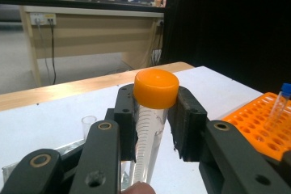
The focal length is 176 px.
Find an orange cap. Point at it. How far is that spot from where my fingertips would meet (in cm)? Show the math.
Where the fingertips would meet: pixel (149, 100), depth ≈ 11.2 cm
Orange cap: pixel (155, 87), depth ≈ 8.6 cm
Forward = object depth - fingertip depth = 8.6 - 11.2 = -2.6 cm
Right of the fingertips ≈ 0.1 cm
Down from the fingertips ≈ -0.7 cm
Distance = sqrt(forward^2 + right^2 + down^2) = sqrt((-2.6)^2 + 0.1^2 + (-0.7)^2) = 2.7 cm
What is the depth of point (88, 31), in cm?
153.9
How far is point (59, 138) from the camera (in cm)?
29.9
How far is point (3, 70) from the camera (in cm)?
191.1
